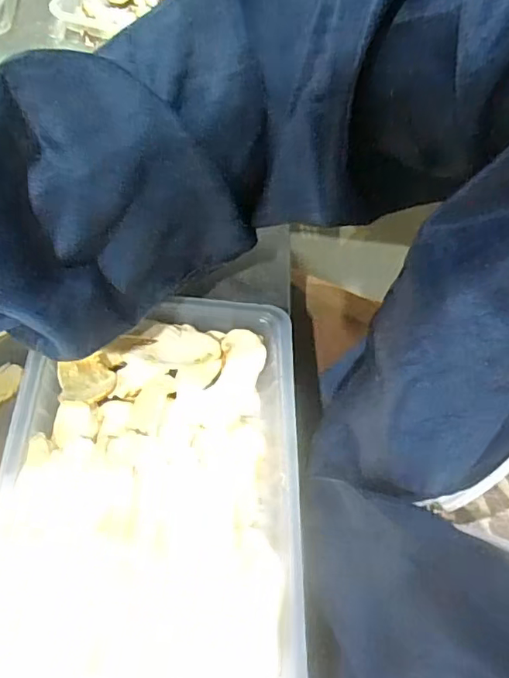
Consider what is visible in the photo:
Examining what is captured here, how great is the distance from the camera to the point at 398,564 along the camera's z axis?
21.2 cm

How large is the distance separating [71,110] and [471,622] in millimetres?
233

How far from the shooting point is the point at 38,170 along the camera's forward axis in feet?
0.646

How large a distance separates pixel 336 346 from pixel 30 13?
0.425m

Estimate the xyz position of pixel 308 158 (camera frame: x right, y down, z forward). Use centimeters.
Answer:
(2.4, -8.2, 24.6)

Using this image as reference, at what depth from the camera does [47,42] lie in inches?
19.25

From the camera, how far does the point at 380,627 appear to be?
8.76 inches

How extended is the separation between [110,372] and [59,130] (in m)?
0.137

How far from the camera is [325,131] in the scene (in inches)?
9.22

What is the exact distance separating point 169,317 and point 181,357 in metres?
0.027

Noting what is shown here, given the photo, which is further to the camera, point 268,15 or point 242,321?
point 242,321

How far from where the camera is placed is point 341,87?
0.703 ft

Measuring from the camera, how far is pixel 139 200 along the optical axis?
0.225 meters

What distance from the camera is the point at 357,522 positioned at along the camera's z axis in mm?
246

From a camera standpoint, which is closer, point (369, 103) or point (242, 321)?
point (369, 103)

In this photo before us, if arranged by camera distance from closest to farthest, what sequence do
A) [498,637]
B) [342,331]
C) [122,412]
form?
[498,637] < [122,412] < [342,331]

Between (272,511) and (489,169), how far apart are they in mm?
190

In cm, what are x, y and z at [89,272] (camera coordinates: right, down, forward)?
(-7.0, -2.8, 22.4)

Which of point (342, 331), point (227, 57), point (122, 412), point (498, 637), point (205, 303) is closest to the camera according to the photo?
point (498, 637)

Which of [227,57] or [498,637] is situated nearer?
[498,637]

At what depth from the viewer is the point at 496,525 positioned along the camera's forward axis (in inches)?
7.60

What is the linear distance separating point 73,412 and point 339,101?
19.8cm

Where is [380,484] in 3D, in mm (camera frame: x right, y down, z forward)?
(54, 63, 234)
